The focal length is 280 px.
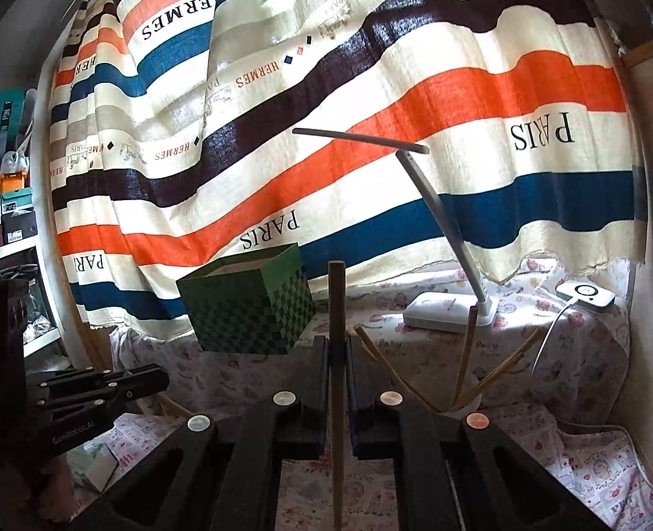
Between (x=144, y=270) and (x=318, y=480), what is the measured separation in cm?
47.1

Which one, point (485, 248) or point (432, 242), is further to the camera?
point (432, 242)

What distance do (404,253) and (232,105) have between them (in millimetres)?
360

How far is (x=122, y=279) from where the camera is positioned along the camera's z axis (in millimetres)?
483

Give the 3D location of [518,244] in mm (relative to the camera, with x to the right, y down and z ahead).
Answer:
(233, -27, 282)

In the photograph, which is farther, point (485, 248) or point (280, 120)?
point (280, 120)

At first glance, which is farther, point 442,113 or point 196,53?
point 196,53

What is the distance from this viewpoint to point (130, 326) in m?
0.537

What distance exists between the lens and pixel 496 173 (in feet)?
0.825

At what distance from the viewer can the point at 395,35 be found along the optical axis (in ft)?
0.807

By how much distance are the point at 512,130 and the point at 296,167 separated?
35.4 centimetres

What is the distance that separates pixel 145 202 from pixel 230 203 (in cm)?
17.9

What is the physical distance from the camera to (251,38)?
1.098 feet

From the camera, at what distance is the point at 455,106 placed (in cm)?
24.5

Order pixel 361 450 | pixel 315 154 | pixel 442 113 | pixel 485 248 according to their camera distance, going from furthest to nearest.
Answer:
pixel 315 154, pixel 485 248, pixel 442 113, pixel 361 450

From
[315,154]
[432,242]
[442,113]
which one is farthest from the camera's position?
[315,154]

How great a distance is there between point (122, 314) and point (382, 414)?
693 mm

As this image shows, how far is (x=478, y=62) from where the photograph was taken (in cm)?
22.7

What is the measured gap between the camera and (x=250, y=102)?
0.376 m

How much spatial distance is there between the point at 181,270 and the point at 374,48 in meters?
0.489

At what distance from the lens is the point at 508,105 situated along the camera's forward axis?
25.9cm

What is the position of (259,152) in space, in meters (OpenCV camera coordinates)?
(-0.110, -0.185, 0.421)

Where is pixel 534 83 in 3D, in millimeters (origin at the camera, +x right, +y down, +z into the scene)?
(225, -203, 193)
